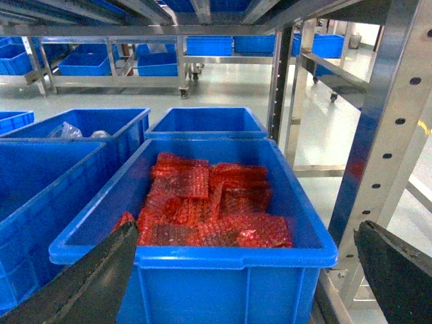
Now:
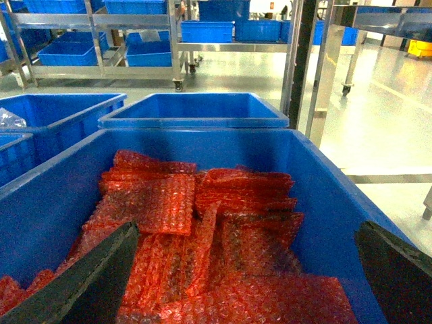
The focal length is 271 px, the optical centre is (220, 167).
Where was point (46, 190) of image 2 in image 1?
[133, 174]
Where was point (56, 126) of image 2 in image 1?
[117, 136]
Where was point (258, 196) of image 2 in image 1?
[246, 179]
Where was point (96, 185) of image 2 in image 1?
[149, 174]
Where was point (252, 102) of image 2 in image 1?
[245, 116]
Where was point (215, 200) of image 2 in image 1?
[221, 181]
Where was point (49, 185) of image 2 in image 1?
[133, 171]
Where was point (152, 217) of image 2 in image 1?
[186, 190]
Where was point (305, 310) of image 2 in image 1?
[262, 223]
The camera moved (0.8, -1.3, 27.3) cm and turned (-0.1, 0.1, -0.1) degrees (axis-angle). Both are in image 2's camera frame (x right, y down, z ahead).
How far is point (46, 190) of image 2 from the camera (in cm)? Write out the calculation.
Match in image 1: (133, 174)
Lens distortion: small
Without the rotation = (133, 174) rotated by (0.1, -0.1, 0.1) degrees = (132, 173)
Disparity in x = 132 − 46 = 86 px
Pixels from centre = 132 − 220 = -88 px
Depth = (focal length × move right − pixels from centre × move ahead) ÷ disparity = (271 × 0.8 − (-88) × 27.3) ÷ 86 = (216.8 − (-2402.4)) ÷ 86 = 2619.2 ÷ 86 = 30.5 cm
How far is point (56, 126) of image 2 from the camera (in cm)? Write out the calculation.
Match in image 1: (117, 136)
Lens distortion: small
Without the rotation = (117, 136) rotated by (0.1, -0.1, 0.1) degrees = (116, 135)
Disparity in x = 116 − 56 = 60 px
Pixels from centre = 116 − 220 = -104 px
Depth = (focal length × move right − pixels from centre × move ahead) ÷ disparity = (271 × 0.8 − (-104) × 27.3) ÷ 60 = (216.8 − (-2839.2)) ÷ 60 = 3056 ÷ 60 = 50.9 cm
